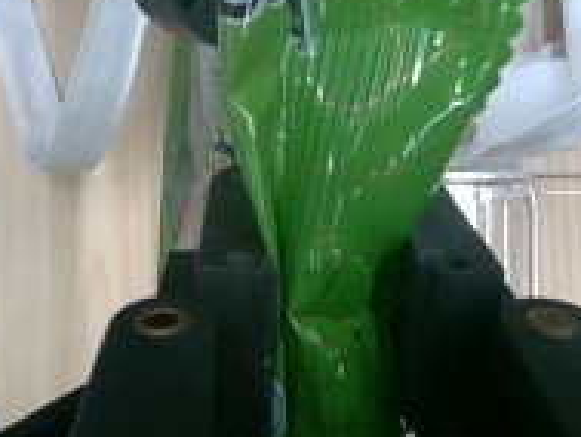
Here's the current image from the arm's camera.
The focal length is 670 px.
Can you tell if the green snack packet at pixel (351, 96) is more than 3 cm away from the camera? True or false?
true
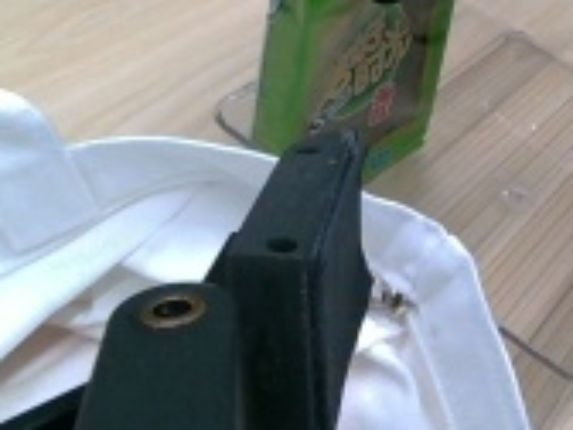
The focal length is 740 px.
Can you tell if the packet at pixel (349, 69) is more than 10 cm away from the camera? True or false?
true
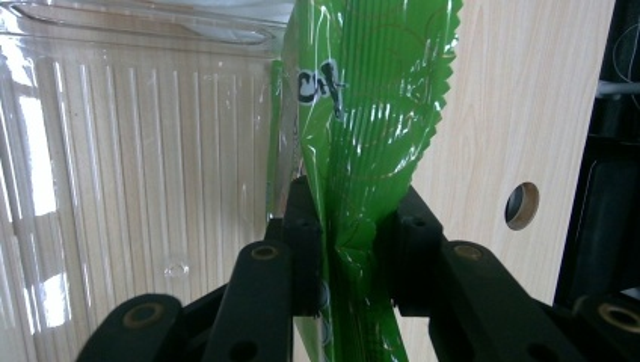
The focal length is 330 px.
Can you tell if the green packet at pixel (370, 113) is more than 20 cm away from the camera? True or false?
false
